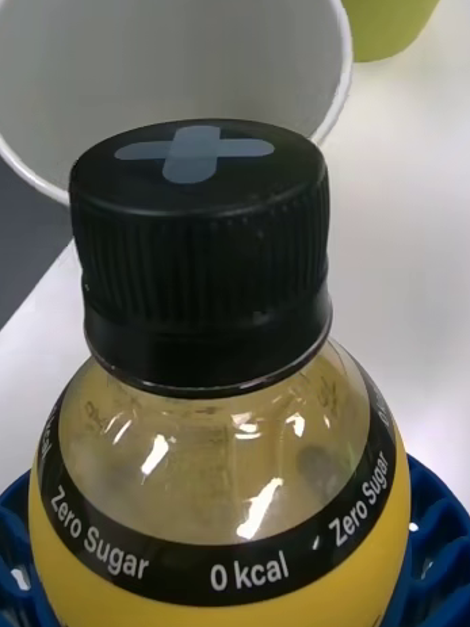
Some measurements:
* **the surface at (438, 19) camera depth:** 55 centimeters
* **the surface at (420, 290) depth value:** 48 centimeters
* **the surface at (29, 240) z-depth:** 136 centimeters
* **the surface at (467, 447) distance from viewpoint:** 45 centimeters
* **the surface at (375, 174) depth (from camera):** 51 centimeters
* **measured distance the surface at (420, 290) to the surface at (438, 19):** 31 centimeters
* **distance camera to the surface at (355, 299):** 48 centimeters
